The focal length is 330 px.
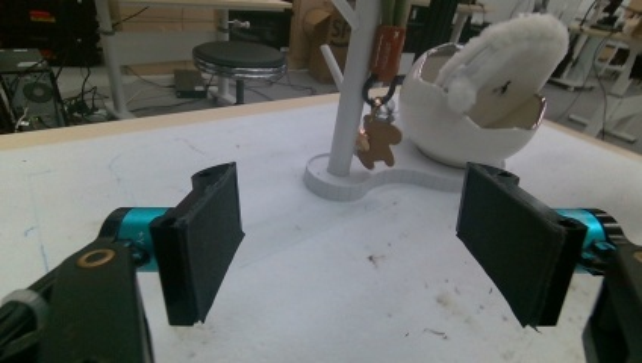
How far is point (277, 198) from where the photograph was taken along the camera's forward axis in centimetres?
26.9

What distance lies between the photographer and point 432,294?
210 mm

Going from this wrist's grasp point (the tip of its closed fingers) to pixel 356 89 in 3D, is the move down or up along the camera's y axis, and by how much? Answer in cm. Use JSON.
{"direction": "up", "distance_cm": 7.8}

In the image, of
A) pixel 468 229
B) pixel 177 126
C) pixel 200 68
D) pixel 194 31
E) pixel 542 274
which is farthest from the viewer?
pixel 194 31

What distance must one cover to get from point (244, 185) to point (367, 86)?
12.8 cm

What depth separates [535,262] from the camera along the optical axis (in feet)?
0.245

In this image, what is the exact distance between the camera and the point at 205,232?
3.07 inches

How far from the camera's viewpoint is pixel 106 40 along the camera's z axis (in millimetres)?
1414

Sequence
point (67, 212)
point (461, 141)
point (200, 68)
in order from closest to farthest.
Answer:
point (67, 212) < point (461, 141) < point (200, 68)

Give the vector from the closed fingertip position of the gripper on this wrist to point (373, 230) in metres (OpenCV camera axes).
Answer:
(0.031, 0.031, 0.141)

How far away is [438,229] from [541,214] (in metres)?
0.201

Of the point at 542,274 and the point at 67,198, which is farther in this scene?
the point at 67,198

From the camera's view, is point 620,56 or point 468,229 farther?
point 620,56

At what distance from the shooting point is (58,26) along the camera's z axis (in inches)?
78.56

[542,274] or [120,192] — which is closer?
[542,274]

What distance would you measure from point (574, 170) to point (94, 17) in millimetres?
2527

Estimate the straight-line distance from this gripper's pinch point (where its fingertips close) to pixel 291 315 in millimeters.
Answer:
100

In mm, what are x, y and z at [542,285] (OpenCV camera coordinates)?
(50, 23, 73)

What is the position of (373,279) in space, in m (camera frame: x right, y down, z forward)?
(0.034, 0.064, 0.214)

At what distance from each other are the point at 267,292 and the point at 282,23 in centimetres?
303.6

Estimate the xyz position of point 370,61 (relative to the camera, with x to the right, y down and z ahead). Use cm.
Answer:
(3.6, -8.9, 24.2)

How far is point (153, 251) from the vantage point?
0.242 feet

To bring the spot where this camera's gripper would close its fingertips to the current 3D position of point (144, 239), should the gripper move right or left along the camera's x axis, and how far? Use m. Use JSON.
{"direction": "left", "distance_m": 0.050}

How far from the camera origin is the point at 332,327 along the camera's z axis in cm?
18.0

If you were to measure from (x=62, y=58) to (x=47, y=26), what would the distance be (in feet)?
0.609

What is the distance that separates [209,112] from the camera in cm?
38.9

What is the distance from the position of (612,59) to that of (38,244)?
13.930ft
